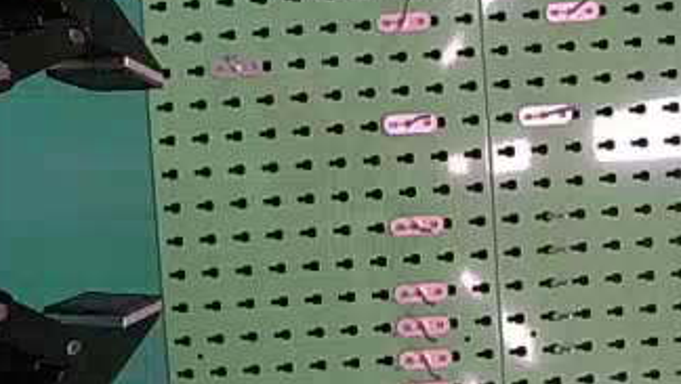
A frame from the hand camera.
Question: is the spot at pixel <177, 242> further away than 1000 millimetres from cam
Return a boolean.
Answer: False

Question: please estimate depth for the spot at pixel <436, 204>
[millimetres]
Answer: The camera is 692 millimetres from the spot at pixel <436, 204>.

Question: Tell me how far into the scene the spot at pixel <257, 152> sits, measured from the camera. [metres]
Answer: 0.700 metres.

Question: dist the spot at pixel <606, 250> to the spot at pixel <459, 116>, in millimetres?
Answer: Around 308 millimetres.

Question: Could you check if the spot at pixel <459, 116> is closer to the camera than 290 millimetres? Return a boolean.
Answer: False

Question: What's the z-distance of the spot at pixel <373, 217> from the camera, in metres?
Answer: It's 0.696 metres away.

